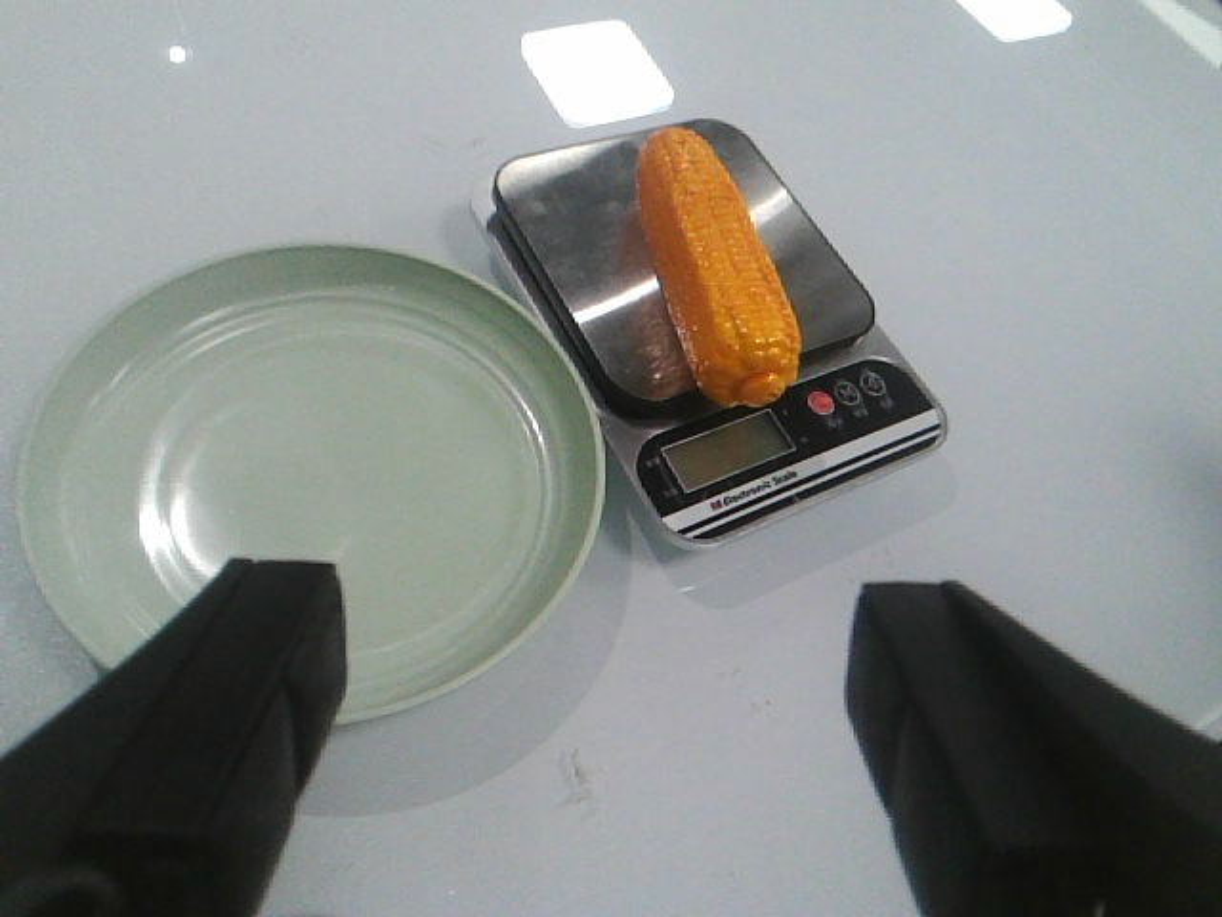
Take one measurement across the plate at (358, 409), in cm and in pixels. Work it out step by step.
Real size ~ 19.4 cm
Edges: (39, 411), (590, 538)
Size in the image = sqrt((590 - 39)**2 + (538 - 411)**2) = 565 px
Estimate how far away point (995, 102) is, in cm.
59.1
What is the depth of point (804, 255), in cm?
42.5
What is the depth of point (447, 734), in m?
0.317
